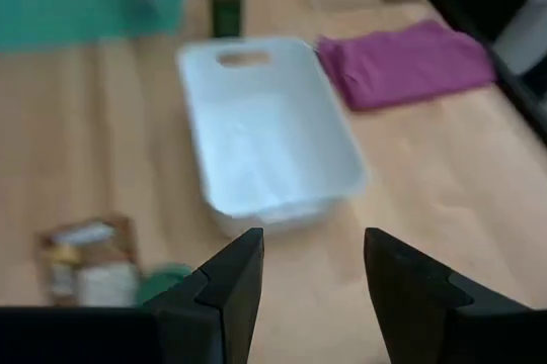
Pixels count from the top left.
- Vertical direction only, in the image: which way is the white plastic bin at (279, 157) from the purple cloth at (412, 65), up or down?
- down
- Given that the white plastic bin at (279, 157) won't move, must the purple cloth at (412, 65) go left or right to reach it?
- left
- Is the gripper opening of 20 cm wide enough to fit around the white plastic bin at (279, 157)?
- yes
